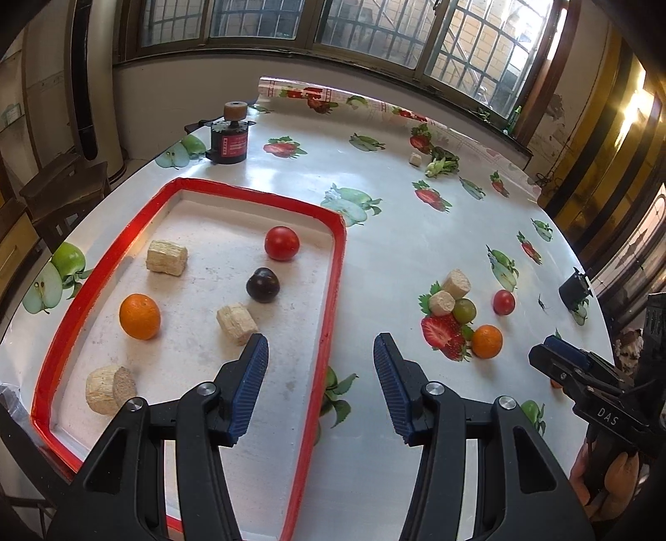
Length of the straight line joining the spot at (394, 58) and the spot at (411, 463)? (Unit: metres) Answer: Around 1.627 m
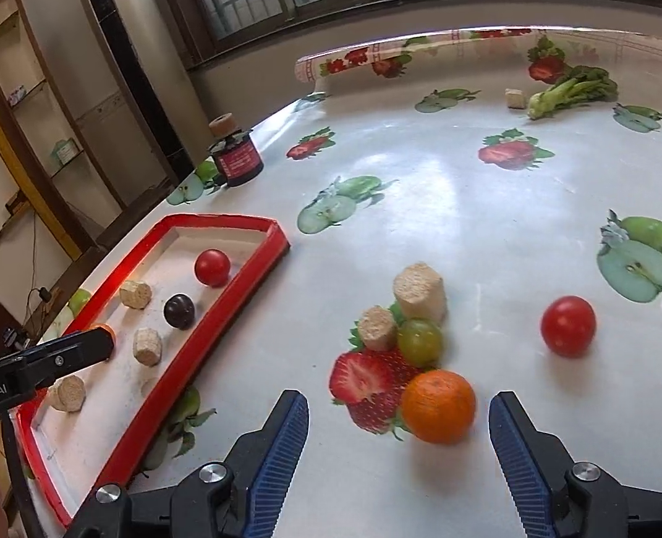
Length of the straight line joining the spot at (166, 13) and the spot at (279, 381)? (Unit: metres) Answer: Around 2.236 m
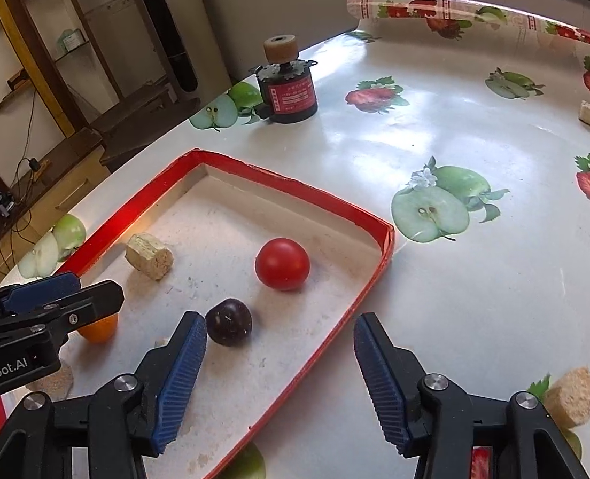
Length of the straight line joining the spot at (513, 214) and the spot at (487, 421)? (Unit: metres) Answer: Around 0.194 m
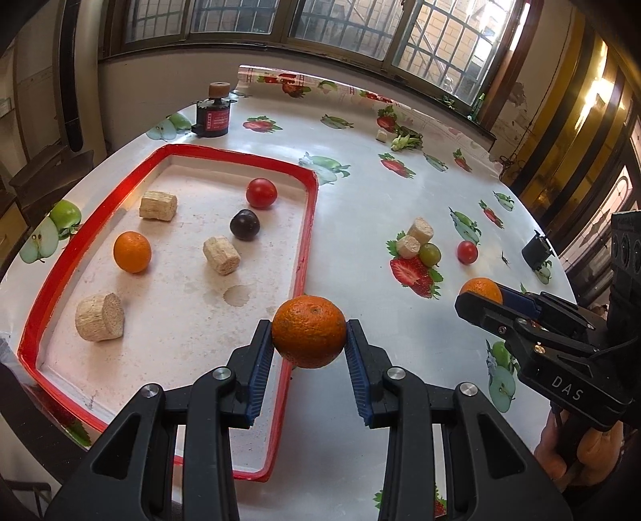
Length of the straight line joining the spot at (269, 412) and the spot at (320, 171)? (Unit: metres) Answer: Around 0.307 m
